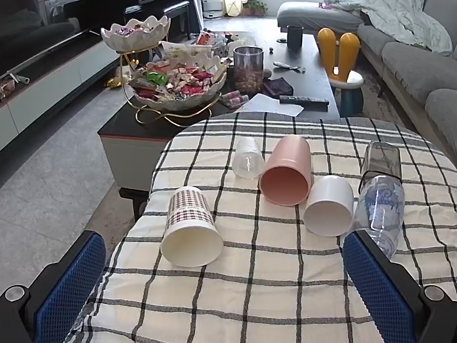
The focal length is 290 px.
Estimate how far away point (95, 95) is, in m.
2.035
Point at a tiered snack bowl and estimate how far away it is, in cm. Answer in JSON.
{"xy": [175, 87], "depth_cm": 77.3}
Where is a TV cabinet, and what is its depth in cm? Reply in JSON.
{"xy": [6, 113], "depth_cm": 115.9}
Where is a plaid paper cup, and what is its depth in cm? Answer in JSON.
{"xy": [190, 228], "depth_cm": 30.9}
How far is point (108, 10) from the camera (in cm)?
210.7
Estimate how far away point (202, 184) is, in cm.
46.1
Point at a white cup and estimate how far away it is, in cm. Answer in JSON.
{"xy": [330, 204], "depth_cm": 33.7}
